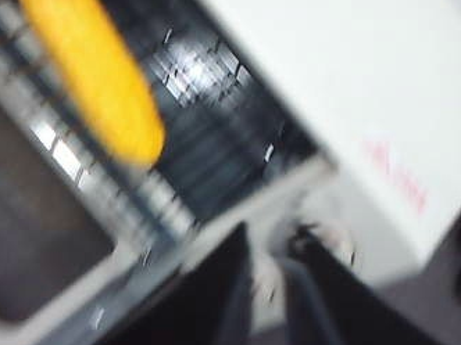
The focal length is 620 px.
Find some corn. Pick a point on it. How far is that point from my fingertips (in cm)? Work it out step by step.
Where the fingertips would meet: pixel (272, 237), depth ≈ 13.4 cm
Corn: pixel (89, 60), depth ≈ 36.2 cm
Ahead = object depth - fingertip depth = 36.2 - 13.4 = 22.8 cm
Right of the fingertips ≈ -10.6 cm
Down from the fingertips ≈ -5.9 cm
Total distance = √(ahead² + right² + down²) = √(22.8² + (-10.6)² + (-5.9)²) = 25.8 cm
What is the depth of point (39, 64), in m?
0.415
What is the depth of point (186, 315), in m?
0.089
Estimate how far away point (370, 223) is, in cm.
32.1
